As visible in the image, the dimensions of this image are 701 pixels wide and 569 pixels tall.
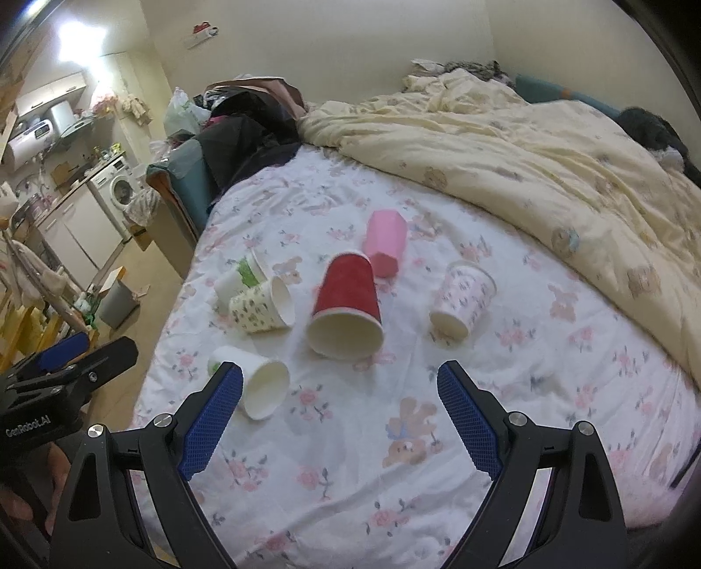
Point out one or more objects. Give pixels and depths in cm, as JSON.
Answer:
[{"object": "red cup", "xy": [346, 307], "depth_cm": 27.1}, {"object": "cream quilt", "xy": [548, 153], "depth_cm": 43.9}, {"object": "pink-patterned cup", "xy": [462, 302], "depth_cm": 27.5}, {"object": "pink cup", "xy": [386, 245], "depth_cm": 37.8}, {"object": "leaf-print cup", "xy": [239, 280], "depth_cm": 37.3}, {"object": "small-print cup", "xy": [263, 307], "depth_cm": 32.5}]

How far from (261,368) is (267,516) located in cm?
16.2

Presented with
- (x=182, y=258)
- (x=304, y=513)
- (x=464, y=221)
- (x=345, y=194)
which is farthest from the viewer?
(x=182, y=258)

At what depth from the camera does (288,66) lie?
1.14 m

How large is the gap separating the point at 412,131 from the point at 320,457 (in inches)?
27.08

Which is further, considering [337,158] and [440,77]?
[440,77]

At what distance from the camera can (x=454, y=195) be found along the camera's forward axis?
47.1 cm

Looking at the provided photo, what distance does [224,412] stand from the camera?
0.09 meters

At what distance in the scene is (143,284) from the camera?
1.46 meters

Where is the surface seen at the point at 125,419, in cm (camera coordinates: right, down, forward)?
(-95.1, 56.7, 80.8)

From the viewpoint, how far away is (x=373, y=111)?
37.71 inches

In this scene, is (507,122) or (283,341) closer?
(283,341)

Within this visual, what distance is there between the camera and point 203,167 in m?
0.60

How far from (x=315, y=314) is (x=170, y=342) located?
257 mm

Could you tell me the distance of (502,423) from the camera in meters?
0.07

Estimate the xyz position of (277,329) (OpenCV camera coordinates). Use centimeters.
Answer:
(-8.6, 5.3, 36.6)

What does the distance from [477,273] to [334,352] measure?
192 millimetres

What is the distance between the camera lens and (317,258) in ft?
1.49
